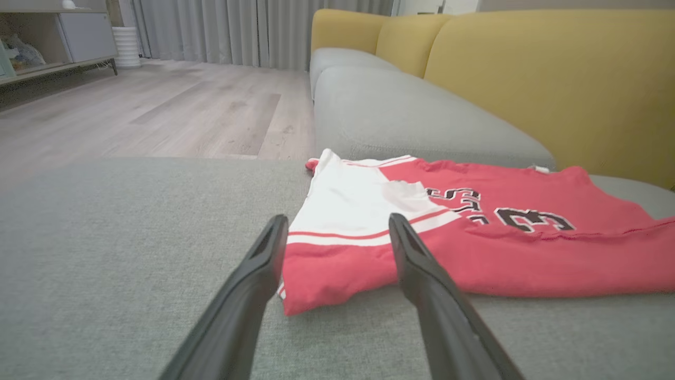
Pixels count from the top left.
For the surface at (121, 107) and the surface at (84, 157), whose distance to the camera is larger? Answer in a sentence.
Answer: The surface at (121, 107) is farther.
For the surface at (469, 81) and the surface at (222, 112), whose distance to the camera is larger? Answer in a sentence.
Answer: The surface at (222, 112) is farther.
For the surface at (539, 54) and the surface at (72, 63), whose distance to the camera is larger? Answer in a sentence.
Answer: The surface at (72, 63) is farther.
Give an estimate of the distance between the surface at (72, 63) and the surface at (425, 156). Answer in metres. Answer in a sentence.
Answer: It comes to 2.51 metres.
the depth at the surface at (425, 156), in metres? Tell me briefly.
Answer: Depth: 0.55 metres.
